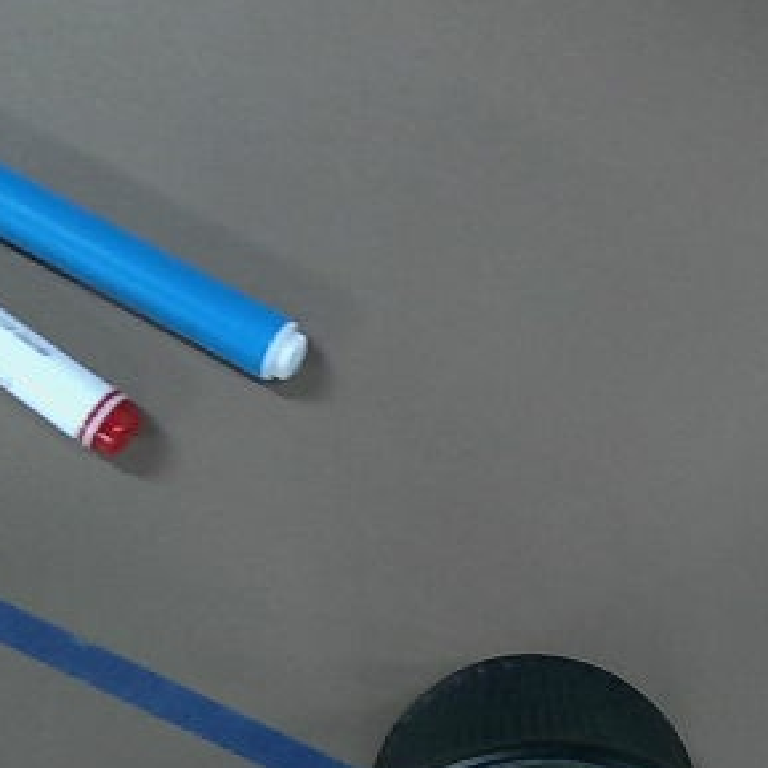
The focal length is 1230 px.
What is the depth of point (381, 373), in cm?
29.8
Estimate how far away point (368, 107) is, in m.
0.29
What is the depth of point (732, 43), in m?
0.29
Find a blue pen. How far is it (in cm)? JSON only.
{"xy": [232, 325], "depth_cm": 28.6}
